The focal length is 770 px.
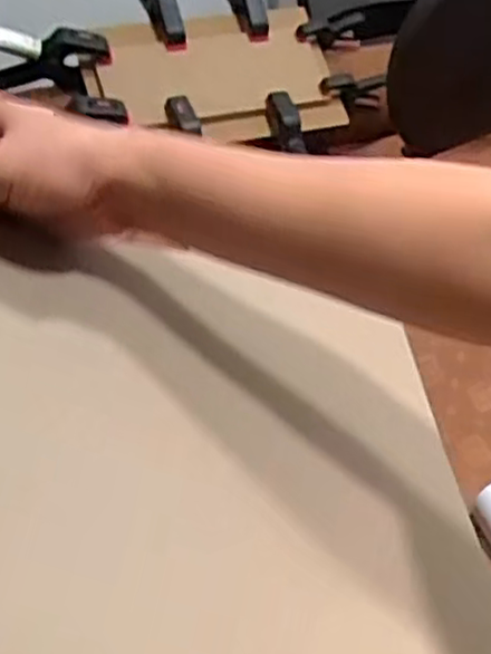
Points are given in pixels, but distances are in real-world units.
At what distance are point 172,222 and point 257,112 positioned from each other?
29.29 inches

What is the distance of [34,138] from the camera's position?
418mm

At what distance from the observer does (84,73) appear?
3.684 ft

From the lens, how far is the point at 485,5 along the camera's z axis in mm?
894

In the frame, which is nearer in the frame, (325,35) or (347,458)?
(347,458)

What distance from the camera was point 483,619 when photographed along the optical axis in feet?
1.503

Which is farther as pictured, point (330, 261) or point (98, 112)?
point (98, 112)

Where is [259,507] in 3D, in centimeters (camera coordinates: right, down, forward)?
(0.8, 11.0, 46.2)

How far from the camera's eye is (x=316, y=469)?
18.86 inches

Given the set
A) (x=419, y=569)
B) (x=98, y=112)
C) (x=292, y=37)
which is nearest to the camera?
(x=419, y=569)

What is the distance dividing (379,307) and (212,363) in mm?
118

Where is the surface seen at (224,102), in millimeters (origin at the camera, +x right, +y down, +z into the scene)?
(-26, -316, 1146)

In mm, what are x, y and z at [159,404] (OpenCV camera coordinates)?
(-51, 46, 460)

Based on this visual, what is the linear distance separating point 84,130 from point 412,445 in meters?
0.282

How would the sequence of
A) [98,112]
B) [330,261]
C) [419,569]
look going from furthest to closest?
1. [98,112]
2. [419,569]
3. [330,261]

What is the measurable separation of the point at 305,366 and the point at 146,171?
165 mm

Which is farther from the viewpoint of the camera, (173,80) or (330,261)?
(173,80)

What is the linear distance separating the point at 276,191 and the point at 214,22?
0.849 metres

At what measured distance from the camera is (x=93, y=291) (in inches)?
18.43

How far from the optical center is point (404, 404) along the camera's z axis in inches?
20.97

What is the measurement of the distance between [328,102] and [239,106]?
0.132 m

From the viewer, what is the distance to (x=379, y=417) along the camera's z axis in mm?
515

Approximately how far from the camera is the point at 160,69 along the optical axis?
1.135 metres
